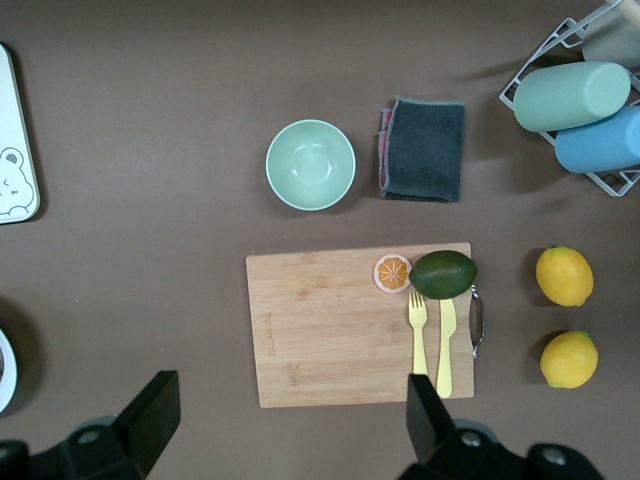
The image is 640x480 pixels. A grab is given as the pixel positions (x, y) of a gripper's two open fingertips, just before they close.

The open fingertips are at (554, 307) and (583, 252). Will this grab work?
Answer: Yes

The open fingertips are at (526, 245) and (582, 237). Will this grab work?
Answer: No

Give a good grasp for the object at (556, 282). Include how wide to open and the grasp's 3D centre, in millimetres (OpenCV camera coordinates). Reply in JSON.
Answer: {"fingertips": [[530, 281], [588, 261]], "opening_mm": 84, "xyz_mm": [335, 42, 543]}

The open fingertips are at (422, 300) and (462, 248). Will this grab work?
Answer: Yes

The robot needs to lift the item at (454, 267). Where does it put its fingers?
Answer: [[424, 246], [457, 298]]

